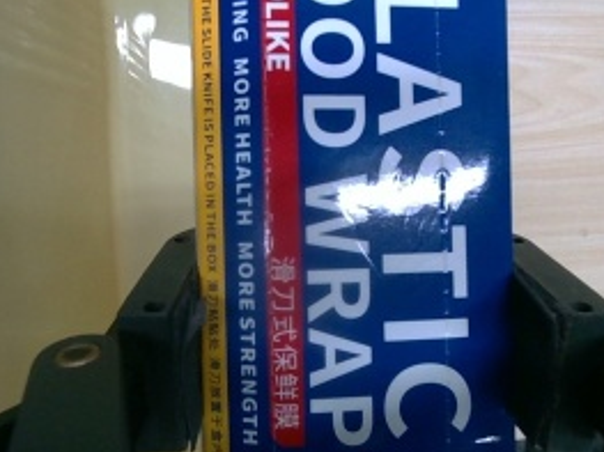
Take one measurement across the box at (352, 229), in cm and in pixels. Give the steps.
True size ≈ 5.2 cm
Endpoints: (197, 232), (507, 228)
Size in the image = √((507 − 197)² + (232 − 228)²) = 310 px
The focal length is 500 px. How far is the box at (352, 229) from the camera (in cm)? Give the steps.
Depth = focal length × true size ÷ size in the image = 500 × 5.2 ÷ 310 = 8.4 cm
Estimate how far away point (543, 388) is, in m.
0.075
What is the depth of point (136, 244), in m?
0.293
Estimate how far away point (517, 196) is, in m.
0.326
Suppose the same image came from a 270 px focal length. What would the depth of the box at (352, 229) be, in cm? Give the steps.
Depth = focal length × true size ÷ size in the image = 270 × 5.2 ÷ 310 = 4.5 cm
